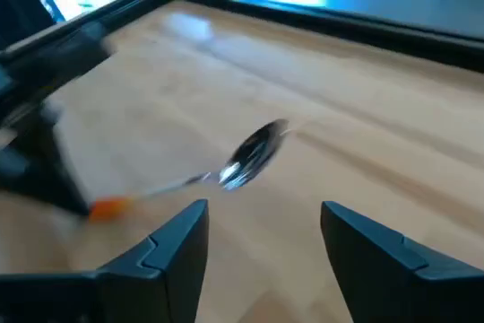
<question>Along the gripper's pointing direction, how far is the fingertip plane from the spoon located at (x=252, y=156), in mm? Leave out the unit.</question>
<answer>123</answer>
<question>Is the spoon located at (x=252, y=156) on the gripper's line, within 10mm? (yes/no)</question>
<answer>No.</answer>
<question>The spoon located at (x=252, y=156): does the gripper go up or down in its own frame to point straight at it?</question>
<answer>down</answer>
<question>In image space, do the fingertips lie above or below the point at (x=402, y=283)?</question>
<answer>Above.</answer>
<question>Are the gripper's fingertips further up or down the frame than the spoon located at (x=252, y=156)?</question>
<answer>Down.</answer>
